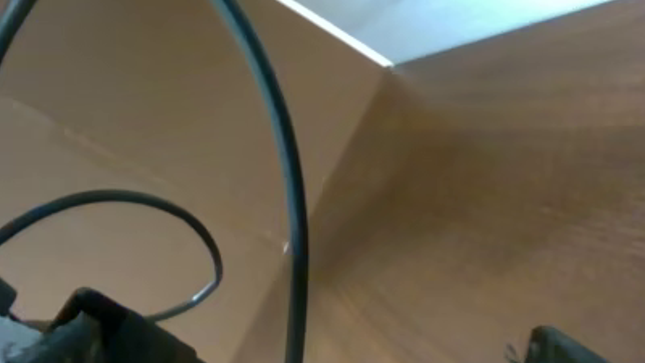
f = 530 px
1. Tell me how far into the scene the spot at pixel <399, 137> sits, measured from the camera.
83.2cm
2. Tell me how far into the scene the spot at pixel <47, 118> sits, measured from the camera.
90.3cm
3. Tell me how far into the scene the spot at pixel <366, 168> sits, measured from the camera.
89.9cm
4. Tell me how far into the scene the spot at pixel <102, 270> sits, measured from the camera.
94.6cm
